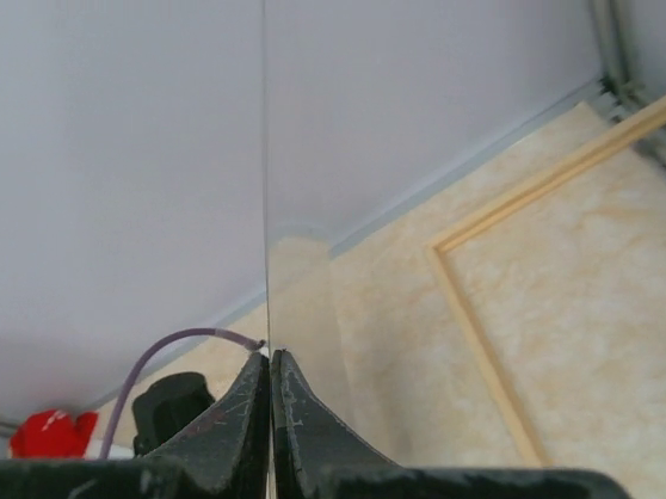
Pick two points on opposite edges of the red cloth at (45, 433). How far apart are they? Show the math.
Actual size ~ 14.9 cm
Endpoints: (14, 433), (91, 433)
Size in pixels = 91 - 14 = 77 px
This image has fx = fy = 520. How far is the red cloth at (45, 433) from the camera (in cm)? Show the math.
Depth = focal length * actual size / size in pixels = 520 * 14.9 / 77 = 100.6 cm
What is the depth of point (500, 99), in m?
0.68
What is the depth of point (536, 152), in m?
0.66
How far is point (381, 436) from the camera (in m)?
0.62
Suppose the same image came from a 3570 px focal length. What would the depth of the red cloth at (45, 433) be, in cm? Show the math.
Depth = focal length * actual size / size in pixels = 3570 * 14.9 / 77 = 690.8 cm
